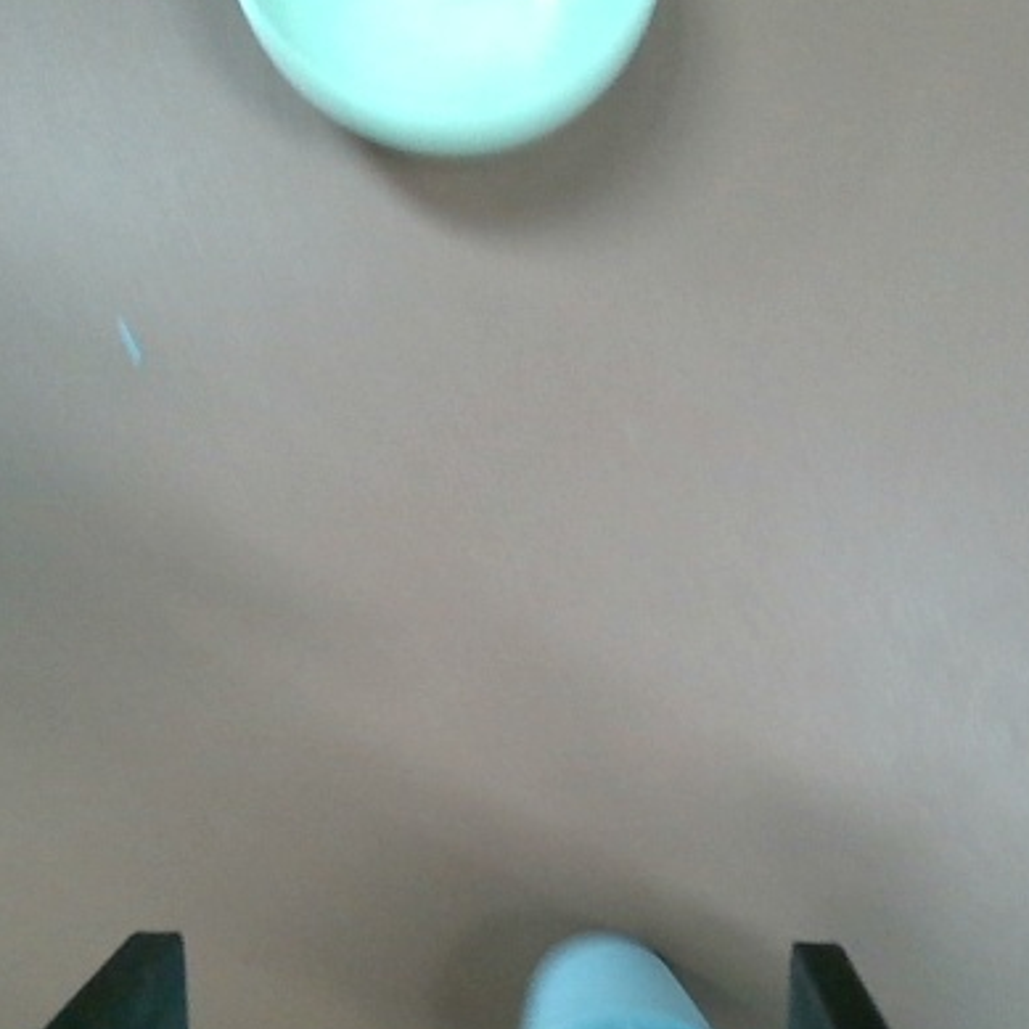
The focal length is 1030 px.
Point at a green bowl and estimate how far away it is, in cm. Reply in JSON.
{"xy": [429, 56], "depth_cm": 34.6}
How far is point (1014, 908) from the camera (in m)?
0.40
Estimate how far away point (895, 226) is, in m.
0.37
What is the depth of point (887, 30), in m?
0.36
